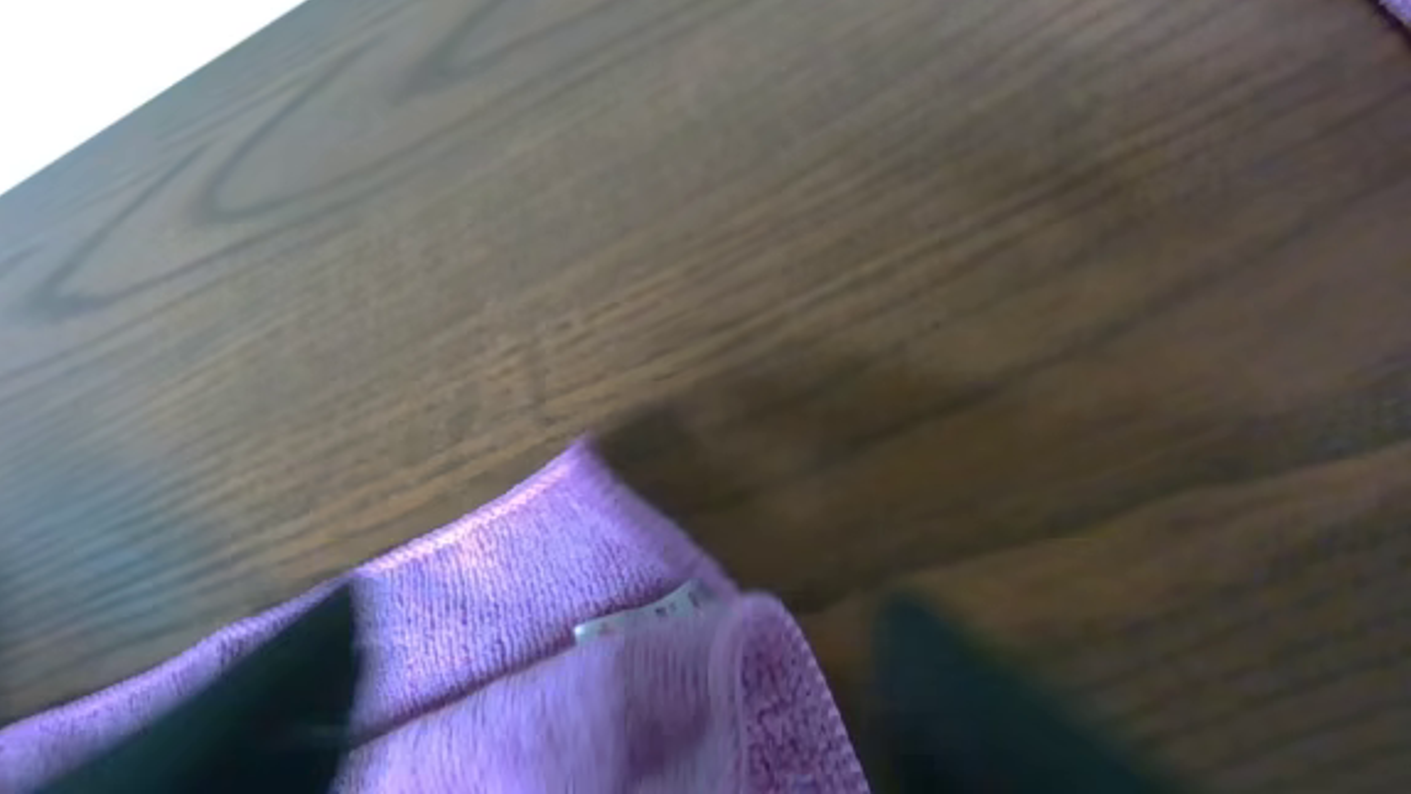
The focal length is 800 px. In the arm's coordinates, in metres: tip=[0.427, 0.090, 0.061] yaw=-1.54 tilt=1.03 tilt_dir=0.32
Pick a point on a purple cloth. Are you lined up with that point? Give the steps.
Purple cloth: pixel (677, 706)
Spot straight below the gripper: (764, 699)
Offset right in the picture ≈ -0.016 m
Offset up in the picture ≈ -0.001 m
Picture right, in the arm's axes = (cos(yaw), sin(yaw)) = (cos(-1.54), sin(-1.54)) = (0.031, -1.000)
Picture up, in the arm's axes = (-sin(yaw), cos(yaw)) = (1.000, 0.031)
Move = offset right × picture right + offset up × picture up = -0.016 × (0.031, -1.000) + (-0.001) × (1.000, 0.031) = (-0.001, 0.016) m
New position = tip + move = (0.427, 0.090) + (-0.001, 0.016) = (0.426, 0.106) m
Distance to move = √((-0.001)² + 0.016²) = 0.016 m
Lined up (within 0.02 m)? 0.016 < 0.02, so yes
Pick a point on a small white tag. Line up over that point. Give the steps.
Small white tag: pixel (691, 596)
Spot straight below the gripper: (764, 699)
Offset right in the picture ≈ -0.014 m
Offset up in the picture ≈ 0.020 m
Picture right, in the arm's axes = (cos(yaw), sin(yaw)) = (cos(-1.54), sin(-1.54)) = (0.031, -1.000)
Picture up, in the arm's axes = (-sin(yaw), cos(yaw)) = (1.000, 0.031)
Move = offset right × picture right + offset up × picture up = -0.014 × (0.031, -1.000) + 0.020 × (1.000, 0.031) = (0.020, 0.015) m
New position = tip + move = (0.427, 0.090) + (0.020, 0.015) = (0.447, 0.105) m
Distance to move = √(0.020² + 0.015²) = 0.025 m
Lined up before moving (within 0.02 m)? 0.025 ≥ 0.02, so no
